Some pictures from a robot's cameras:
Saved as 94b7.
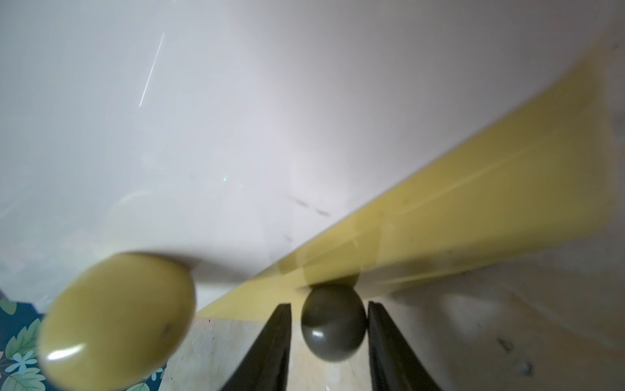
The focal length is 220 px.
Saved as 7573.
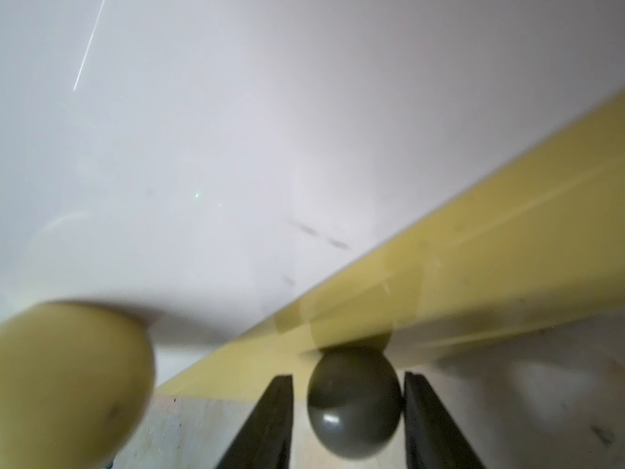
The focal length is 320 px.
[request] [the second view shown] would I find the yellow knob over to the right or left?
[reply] left
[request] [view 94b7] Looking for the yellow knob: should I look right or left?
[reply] left
